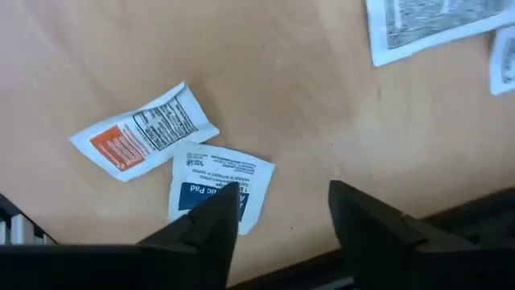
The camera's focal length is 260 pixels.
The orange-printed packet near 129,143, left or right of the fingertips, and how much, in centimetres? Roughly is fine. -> Estimate: 7 cm to the left.
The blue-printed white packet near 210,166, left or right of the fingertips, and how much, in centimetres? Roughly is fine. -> Estimate: 3 cm to the left.
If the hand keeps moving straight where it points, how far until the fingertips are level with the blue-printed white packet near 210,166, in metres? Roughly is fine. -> Roughly 0.02 m ahead of the tips.
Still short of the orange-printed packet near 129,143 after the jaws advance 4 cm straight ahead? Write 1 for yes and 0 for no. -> 0
